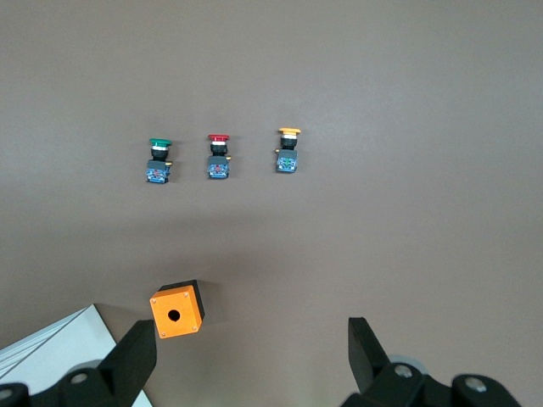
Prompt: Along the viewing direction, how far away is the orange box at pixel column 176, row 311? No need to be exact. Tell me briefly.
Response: 23 in, roughly.

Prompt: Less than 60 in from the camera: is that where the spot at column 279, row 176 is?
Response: Yes

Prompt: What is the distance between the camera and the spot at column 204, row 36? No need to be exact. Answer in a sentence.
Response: That's 23 in.

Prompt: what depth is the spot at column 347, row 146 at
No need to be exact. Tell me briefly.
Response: Around 24 in.

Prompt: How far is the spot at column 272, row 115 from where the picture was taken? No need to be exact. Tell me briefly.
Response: Estimated at 24 in.

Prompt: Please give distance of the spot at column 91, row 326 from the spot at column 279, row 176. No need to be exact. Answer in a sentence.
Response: My estimate is 18 in.

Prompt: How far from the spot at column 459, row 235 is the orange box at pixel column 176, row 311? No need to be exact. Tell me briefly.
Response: 22 in or so.

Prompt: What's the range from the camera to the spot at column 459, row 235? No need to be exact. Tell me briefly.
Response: Roughly 25 in from the viewpoint.

